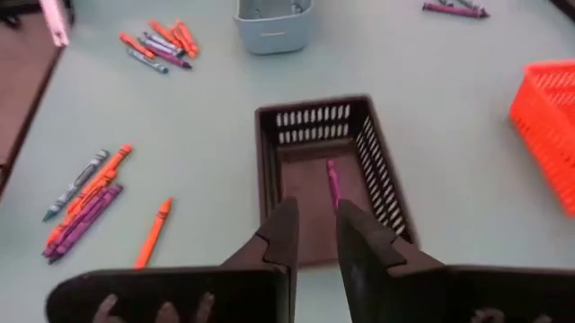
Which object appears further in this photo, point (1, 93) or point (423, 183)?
point (1, 93)

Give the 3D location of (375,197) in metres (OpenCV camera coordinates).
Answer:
(0.077, 0.031, 0.273)

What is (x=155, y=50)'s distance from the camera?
416 mm

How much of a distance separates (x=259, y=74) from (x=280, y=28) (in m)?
0.063

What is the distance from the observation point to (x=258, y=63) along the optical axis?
0.395m

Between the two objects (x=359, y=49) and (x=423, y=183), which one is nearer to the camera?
(x=423, y=183)

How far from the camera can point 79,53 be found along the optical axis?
0.437m

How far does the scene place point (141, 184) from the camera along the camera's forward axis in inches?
12.35

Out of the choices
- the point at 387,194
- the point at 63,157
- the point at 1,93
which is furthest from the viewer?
the point at 1,93

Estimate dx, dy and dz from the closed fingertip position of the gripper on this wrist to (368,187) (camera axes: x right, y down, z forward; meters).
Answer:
(0.064, 0.004, 0.176)

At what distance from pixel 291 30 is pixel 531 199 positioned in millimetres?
314

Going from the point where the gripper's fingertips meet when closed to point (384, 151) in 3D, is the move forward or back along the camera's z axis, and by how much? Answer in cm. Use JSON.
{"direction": "forward", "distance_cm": 14.1}

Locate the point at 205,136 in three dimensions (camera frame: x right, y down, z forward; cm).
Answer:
(-10.0, -3.2, 34.0)

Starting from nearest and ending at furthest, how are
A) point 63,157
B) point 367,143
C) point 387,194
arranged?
point 387,194 < point 367,143 < point 63,157

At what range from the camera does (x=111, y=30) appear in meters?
0.458

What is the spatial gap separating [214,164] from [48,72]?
1.030 ft

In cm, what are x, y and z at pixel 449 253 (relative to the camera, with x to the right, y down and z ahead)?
(13.7, 7.7, 25.4)

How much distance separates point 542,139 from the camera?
0.908 ft

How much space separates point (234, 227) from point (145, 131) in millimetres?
171

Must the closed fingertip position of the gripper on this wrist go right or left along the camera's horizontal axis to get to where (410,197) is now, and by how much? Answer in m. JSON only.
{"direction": "right", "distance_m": 0.103}

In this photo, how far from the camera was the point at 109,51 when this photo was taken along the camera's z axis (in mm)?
433

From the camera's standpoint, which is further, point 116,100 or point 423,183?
point 116,100

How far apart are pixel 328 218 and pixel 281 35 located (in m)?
0.238

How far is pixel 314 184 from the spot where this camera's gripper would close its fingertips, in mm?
187

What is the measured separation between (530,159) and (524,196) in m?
0.045

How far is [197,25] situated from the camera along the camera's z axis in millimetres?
448

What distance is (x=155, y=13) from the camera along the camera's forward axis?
18.56 inches
